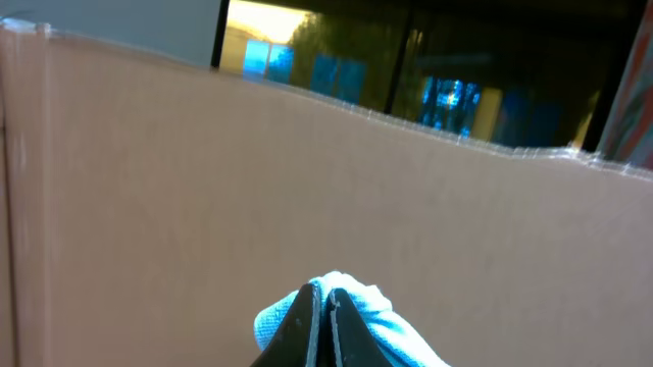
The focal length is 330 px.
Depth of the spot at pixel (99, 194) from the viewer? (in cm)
34.8 centimeters
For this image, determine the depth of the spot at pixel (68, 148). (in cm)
33.7 centimeters
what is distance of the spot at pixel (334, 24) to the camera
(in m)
2.213 meters
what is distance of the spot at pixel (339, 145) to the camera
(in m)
0.287 meters
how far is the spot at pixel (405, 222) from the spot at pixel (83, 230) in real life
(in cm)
35.1 centimeters
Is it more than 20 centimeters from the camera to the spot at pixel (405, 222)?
Yes
